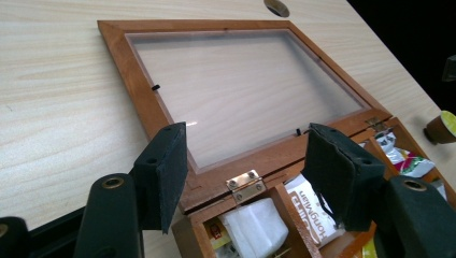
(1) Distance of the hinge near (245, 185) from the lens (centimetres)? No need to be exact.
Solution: 15 cm, roughly.
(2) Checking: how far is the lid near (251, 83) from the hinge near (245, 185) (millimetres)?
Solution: Looks like 151 mm.
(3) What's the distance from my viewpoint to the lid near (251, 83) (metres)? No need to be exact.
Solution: The lid near (251, 83) sits about 0.27 m away.
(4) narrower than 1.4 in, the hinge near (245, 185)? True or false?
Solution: True
